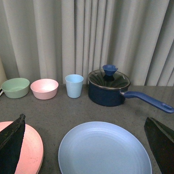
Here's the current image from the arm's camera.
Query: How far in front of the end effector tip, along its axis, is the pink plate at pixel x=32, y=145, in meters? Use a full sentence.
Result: In the pointing direction, the distance still to close between the jaws and the pink plate at pixel x=32, y=145 is 0.182 meters.
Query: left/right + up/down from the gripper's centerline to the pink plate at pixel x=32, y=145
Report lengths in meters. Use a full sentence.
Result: Relative to where the gripper currently aims, the pink plate at pixel x=32, y=145 lies 0.116 meters to the left and 0.255 meters down.
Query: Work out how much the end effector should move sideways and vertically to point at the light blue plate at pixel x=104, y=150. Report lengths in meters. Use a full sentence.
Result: Depth aside, aligning with the light blue plate at pixel x=104, y=150 needs a move of 0.080 meters to the right and 0.272 meters down.
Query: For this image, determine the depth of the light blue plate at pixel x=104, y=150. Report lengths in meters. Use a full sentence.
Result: From where the picture was taken, the light blue plate at pixel x=104, y=150 is about 0.391 meters away.
